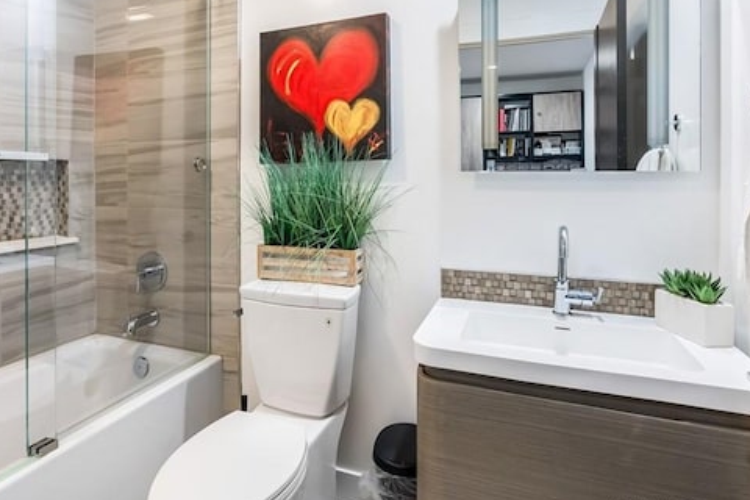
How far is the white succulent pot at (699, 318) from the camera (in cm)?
115.0
